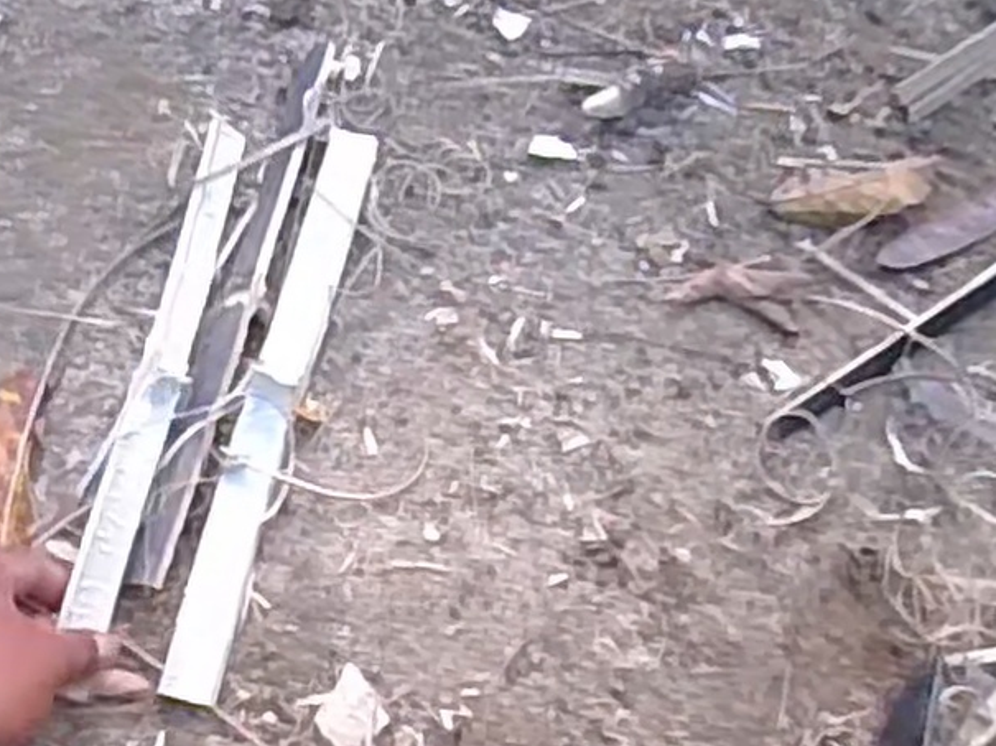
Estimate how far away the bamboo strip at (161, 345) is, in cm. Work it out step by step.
Edge pixels: (237, 130), (82, 627)
Real size ≈ 26.7 cm
Apparent size = √((237 − 82)² + (627 − 130)²) = 521 px
Focal length ≈ 1200 px
Depth = focal length × real size ÷ apparent size = 1200 × 26.7 ÷ 521 = 61.5 cm
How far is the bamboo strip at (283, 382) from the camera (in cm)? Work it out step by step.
Edge pixels: (356, 133), (184, 702)
Real size ≈ 30.9 cm
Apparent size = √((356 − 184)² + (702 − 133)²) = 594 px
Depth = focal length × real size ÷ apparent size = 1200 × 30.9 ÷ 594 = 62.4 cm
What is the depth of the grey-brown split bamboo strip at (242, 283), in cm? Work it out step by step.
Edge pixels: (325, 41), (134, 584)
Real size ≈ 30.4 cm
Apparent size = √((325 − 134)² + (584 − 41)²) = 576 px
Depth = focal length × real size ÷ apparent size = 1200 × 30.4 ÷ 576 = 63.3 cm
